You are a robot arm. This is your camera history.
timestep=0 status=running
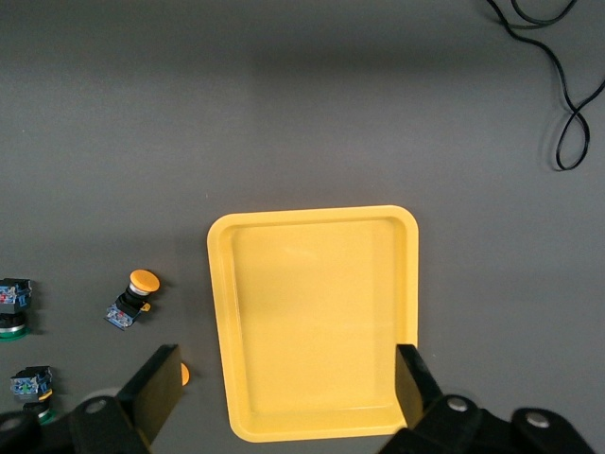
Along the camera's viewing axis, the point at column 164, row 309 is 50.8 cm out.
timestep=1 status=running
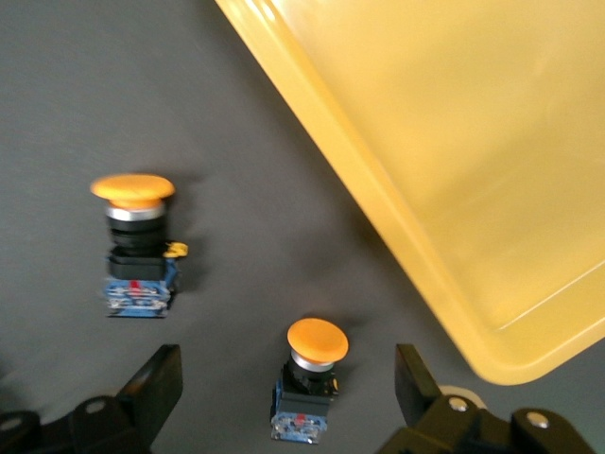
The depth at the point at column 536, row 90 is 21.3 cm.
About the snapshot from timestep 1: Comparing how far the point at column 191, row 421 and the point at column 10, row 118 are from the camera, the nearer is the point at column 10, row 118.
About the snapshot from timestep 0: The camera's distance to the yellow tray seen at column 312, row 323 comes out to 50.9 cm.
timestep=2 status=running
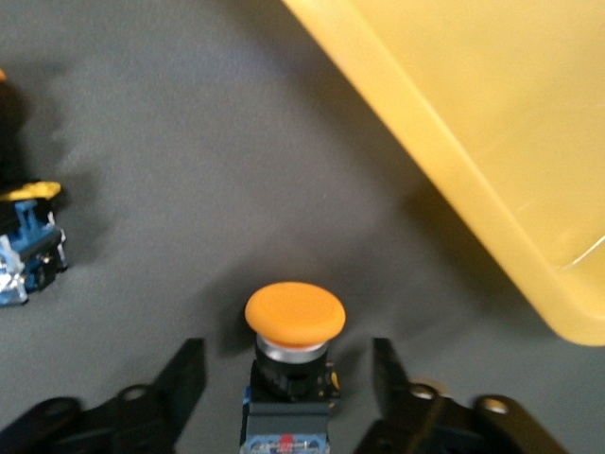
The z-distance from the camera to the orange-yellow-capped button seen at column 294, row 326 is 12.8 cm.
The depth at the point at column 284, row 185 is 14.9 cm.
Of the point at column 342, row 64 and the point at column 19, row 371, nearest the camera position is the point at column 342, row 64.
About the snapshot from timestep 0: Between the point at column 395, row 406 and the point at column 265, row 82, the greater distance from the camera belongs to the point at column 395, row 406.
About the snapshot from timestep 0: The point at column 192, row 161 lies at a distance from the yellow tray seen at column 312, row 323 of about 26.9 cm.
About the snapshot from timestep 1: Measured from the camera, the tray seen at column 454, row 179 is 22.5 cm away.
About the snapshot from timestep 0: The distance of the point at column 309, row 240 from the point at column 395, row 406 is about 28.2 cm.
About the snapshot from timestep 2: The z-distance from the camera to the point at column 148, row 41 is 13.0 cm.
